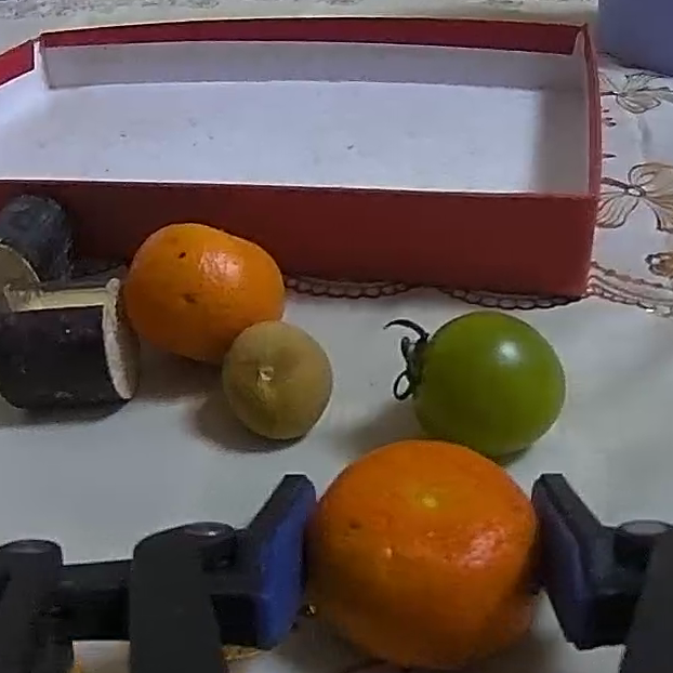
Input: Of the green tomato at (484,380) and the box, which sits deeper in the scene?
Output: The box.
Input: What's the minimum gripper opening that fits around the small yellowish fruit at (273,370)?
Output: 3 cm.
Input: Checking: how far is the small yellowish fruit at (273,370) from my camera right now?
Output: 18 cm.
